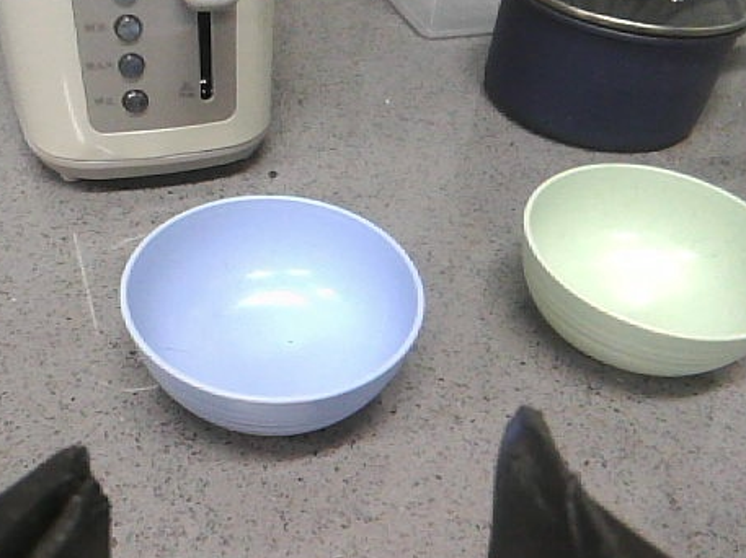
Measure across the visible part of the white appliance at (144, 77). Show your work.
Actual size ~ 14.5 cm
Edges: (8, 77), (270, 77)
Size in pixels = 270 - 8 = 262 px
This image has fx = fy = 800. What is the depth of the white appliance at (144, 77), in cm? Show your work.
Distance from the camera = focal length * actual size / size in pixels = 800 * 14.5 / 262 = 44.3 cm
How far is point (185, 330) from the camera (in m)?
0.387
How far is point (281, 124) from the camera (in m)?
0.555
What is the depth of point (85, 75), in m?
0.426
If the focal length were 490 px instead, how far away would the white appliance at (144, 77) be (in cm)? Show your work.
Distance from the camera = focal length * actual size / size in pixels = 490 * 14.5 / 262 = 27.1 cm
